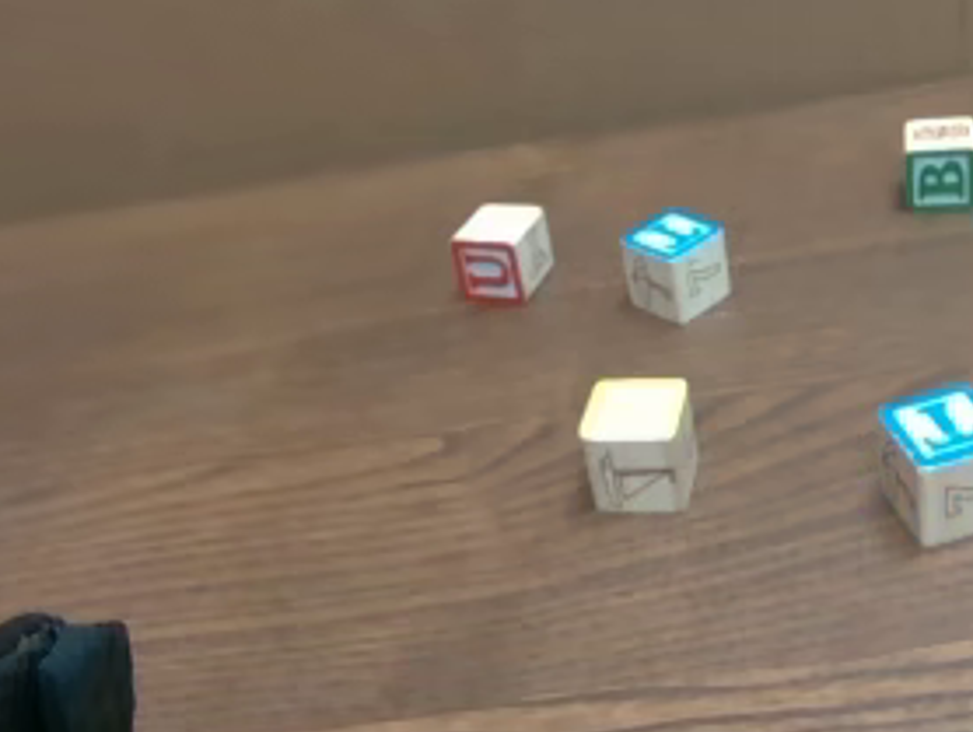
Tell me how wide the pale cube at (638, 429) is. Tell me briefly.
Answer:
About 3.2 cm, judging by the image.
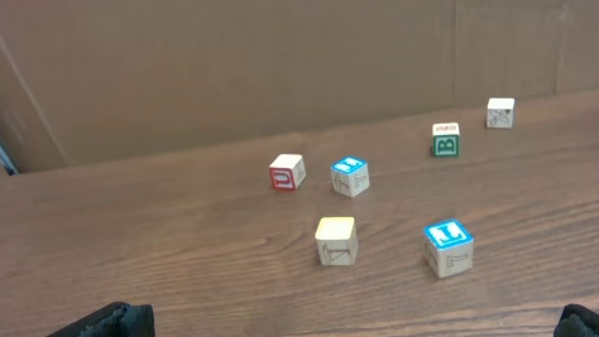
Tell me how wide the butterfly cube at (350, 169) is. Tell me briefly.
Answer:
About 3.9 cm, judging by the image.
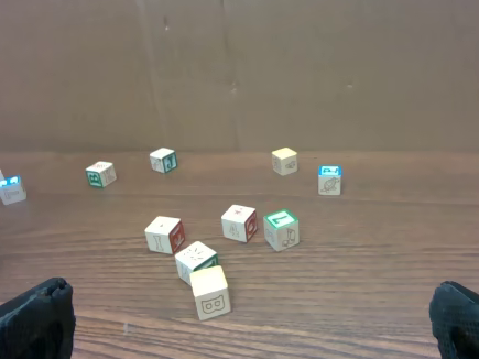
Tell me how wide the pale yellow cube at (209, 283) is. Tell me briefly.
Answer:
About 2.9 cm, judging by the image.
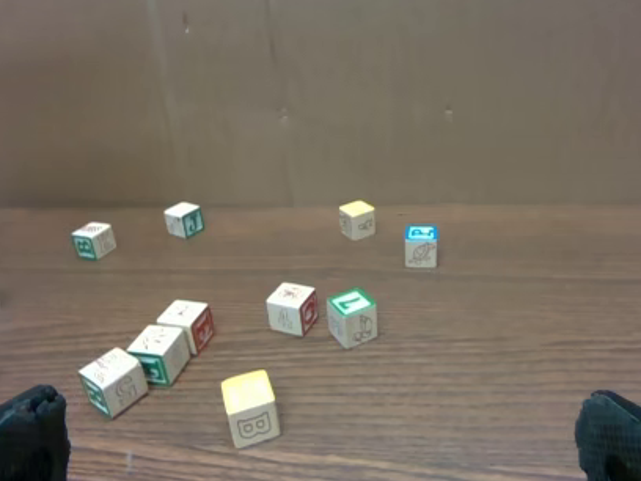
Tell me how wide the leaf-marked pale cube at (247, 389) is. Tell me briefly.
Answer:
About 2.9 cm, judging by the image.
